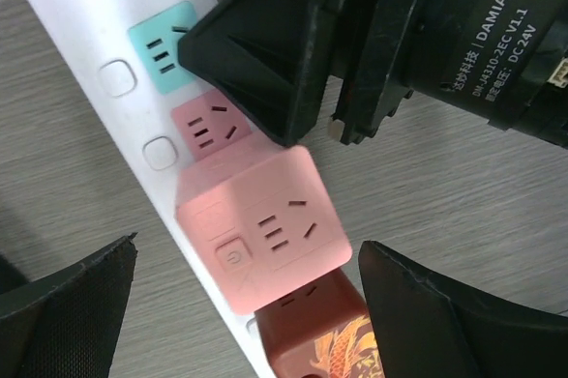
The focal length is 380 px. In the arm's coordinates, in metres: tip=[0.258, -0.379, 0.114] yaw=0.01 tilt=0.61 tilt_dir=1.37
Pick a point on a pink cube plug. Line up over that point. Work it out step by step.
Pink cube plug: at (263, 224)
Where the gripper would land: (248, 241)
Gap right in the picture: about 0.006 m
Gap up in the picture: about 0.007 m
Picture right, in the arm's axes = (cos(yaw), sin(yaw)) = (cos(0.01), sin(0.01)) = (1.000, 0.010)
Picture up, in the arm's axes = (-sin(yaw), cos(yaw)) = (-0.010, 1.000)
Move = gap right * picture right + gap up * picture up = 0.006 * (1.000, 0.010) + 0.007 * (-0.010, 1.000) = (0.006, 0.007) m
Goal = tip + move = (0.258, -0.379) + (0.006, 0.007) = (0.264, -0.372) m
Distance to move = sqrt(0.006^2 + 0.007^2) = 0.009 m
Lined up already (within 0.02 m)? 0.009 < 0.02, so yes
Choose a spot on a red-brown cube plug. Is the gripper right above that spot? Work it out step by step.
Red-brown cube plug: at (331, 355)
Where the gripper would land: (248, 241)
Gap right in the picture: about 0.040 m
Gap up in the picture: about -0.062 m
Picture right, in the arm's axes = (cos(yaw), sin(yaw)) = (cos(0.01), sin(0.01)) = (1.000, 0.010)
Picture up, in the arm's axes = (-sin(yaw), cos(yaw)) = (-0.010, 1.000)
Move = gap right * picture right + gap up * picture up = 0.040 * (1.000, 0.010) + (-0.062) * (-0.010, 1.000) = (0.041, -0.062) m
Goal = tip + move = (0.258, -0.379) + (0.041, -0.062) = (0.299, -0.441) m
Distance to move = sqrt(0.041^2 + (-0.062)^2) = 0.074 m
Lined up (within 0.02 m)? 0.074 >= 0.02, so no
